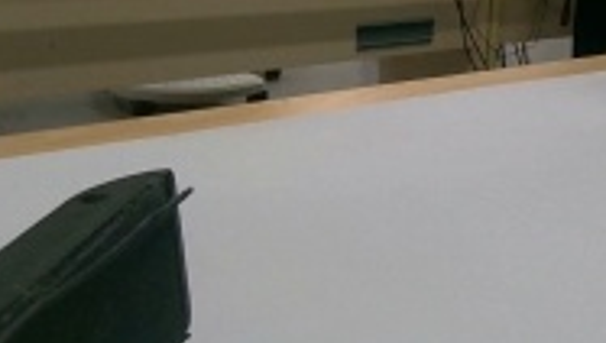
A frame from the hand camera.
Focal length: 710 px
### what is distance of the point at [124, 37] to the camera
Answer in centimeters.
around 149.8 centimeters

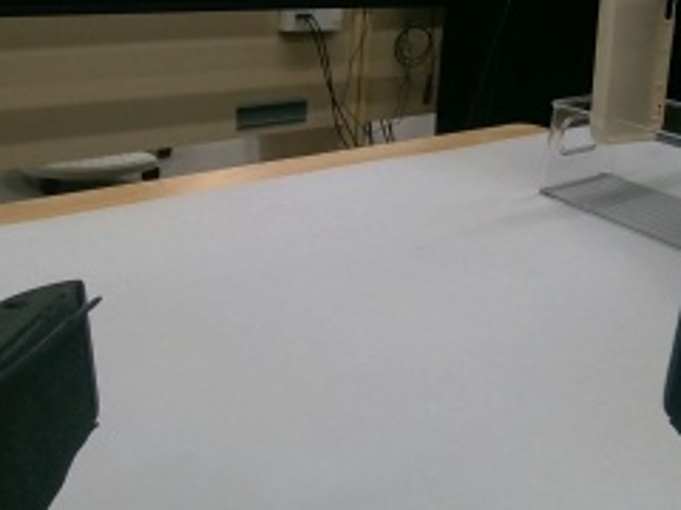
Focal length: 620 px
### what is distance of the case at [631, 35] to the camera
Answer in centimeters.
around 46.3 centimeters

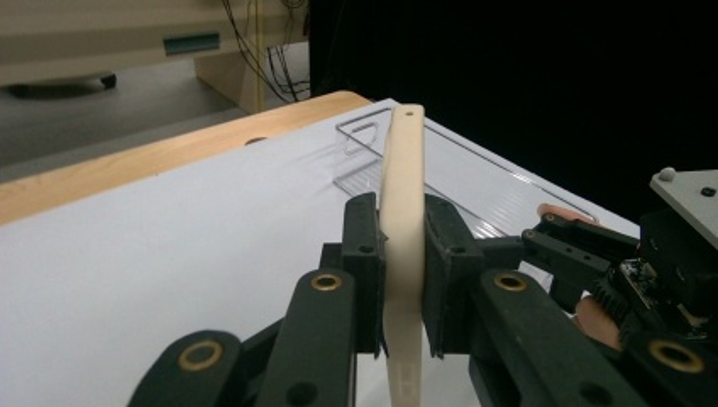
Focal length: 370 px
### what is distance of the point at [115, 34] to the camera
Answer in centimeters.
around 118.4 centimeters

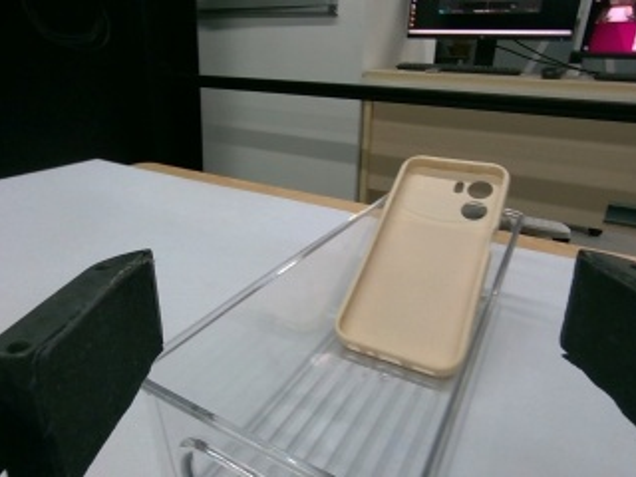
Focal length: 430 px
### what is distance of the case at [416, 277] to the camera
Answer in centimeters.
around 28.4 centimeters

